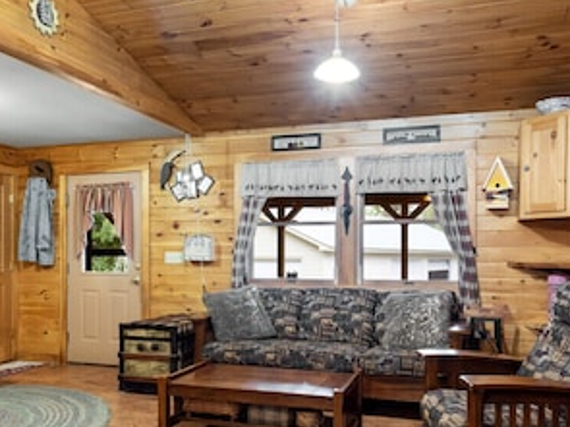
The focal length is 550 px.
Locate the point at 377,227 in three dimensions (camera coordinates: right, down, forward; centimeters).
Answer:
(84, 14, 498)

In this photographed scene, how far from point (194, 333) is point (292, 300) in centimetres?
88

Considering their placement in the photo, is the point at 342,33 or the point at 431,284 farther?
the point at 431,284

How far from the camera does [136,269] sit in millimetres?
5603

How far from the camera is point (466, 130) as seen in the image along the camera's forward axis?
468 centimetres

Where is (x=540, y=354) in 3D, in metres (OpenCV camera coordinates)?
(1.39, 0.77, 2.94)

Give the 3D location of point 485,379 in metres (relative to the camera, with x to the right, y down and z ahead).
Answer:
(0.88, 0.73, 2.35)

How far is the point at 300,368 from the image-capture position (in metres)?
4.02

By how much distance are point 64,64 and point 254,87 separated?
1.52m

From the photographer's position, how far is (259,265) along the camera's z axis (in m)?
5.31

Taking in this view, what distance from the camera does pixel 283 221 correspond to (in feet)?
17.3

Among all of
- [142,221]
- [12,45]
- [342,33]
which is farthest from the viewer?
[142,221]

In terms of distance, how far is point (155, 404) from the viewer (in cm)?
413

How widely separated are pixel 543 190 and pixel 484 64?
1.00 metres

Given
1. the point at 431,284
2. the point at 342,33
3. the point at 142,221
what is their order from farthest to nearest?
the point at 142,221 > the point at 431,284 > the point at 342,33

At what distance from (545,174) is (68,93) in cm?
349

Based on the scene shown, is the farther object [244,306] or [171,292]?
[171,292]

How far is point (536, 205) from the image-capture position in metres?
4.03

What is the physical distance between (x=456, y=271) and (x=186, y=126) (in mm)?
2761

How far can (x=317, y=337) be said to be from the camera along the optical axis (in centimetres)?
453

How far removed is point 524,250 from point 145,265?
3517 mm

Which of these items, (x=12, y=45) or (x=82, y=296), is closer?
(x=12, y=45)

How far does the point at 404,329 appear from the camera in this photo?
4.18 m
